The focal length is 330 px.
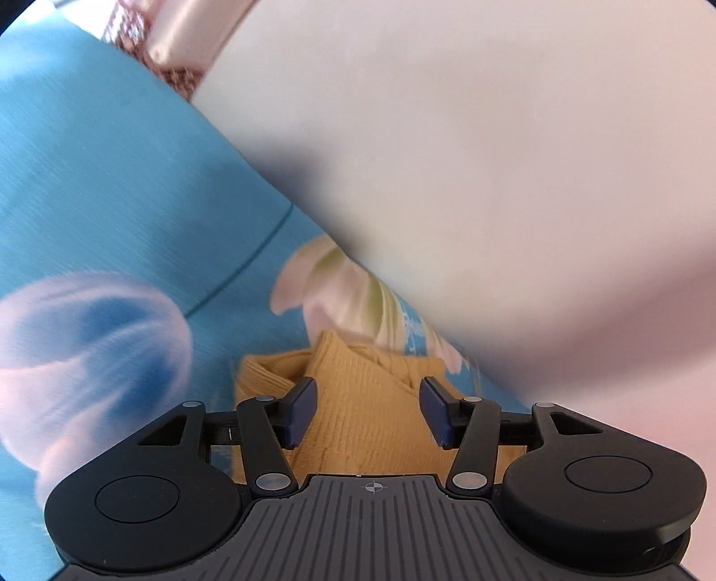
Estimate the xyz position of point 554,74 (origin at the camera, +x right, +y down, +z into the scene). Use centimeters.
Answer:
(14.6, -18.3, 18.6)

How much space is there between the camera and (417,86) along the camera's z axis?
0.751 feet

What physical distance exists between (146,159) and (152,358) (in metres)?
0.149

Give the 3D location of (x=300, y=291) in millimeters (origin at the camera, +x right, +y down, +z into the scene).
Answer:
(-61, -11, 281)

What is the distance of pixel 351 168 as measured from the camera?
305 millimetres

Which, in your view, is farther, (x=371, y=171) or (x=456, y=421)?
(x=371, y=171)

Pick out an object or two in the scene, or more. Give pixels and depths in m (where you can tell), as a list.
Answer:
- blue printed sheet (112, 188): 0.170 m
- mustard-yellow ribbed knit garment (362, 402)

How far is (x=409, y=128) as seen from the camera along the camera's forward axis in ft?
0.861

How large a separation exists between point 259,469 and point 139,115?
276 millimetres

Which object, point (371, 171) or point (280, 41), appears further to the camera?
point (371, 171)

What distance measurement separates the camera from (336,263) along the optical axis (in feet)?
1.066

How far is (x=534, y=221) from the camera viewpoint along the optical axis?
0.306 meters

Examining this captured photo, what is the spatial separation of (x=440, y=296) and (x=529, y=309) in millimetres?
129

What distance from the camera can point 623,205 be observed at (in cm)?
25.5

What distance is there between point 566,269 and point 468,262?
12.3 centimetres

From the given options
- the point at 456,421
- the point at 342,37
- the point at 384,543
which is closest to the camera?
the point at 384,543

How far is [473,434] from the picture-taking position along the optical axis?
0.260 ft

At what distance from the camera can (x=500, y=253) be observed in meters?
0.350
